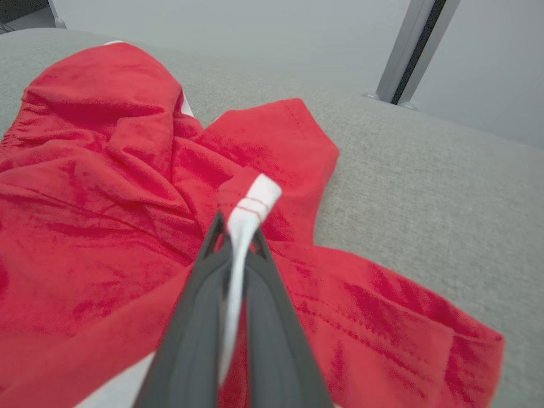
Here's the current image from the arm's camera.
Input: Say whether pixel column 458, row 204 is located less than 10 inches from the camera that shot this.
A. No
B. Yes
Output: B.
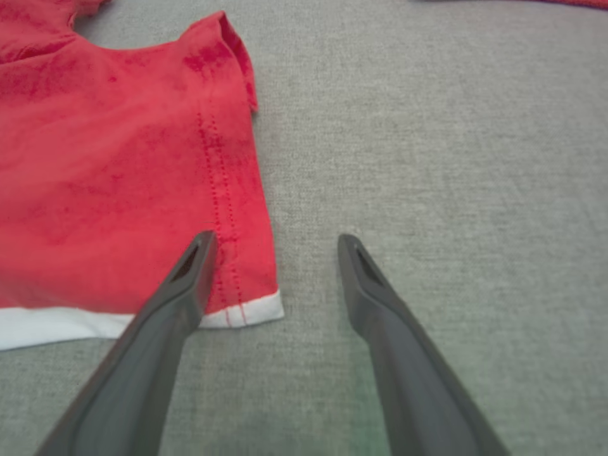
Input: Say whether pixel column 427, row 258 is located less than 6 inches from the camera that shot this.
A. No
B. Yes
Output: B.
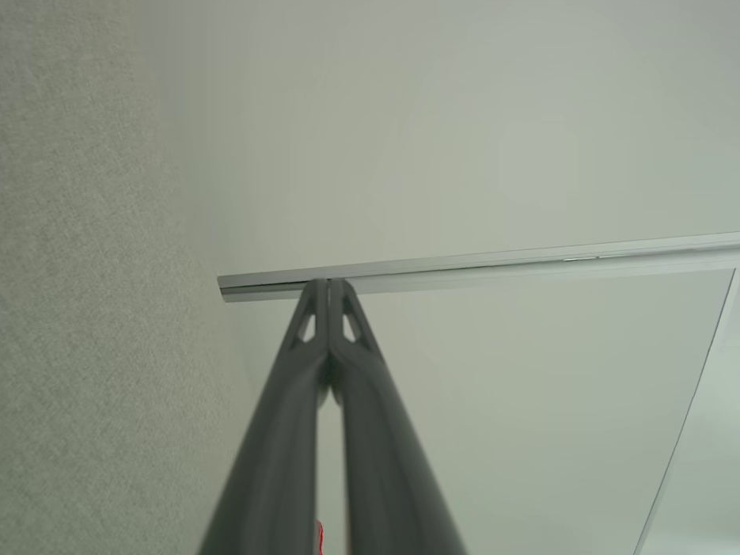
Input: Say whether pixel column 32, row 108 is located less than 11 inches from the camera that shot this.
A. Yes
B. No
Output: A.
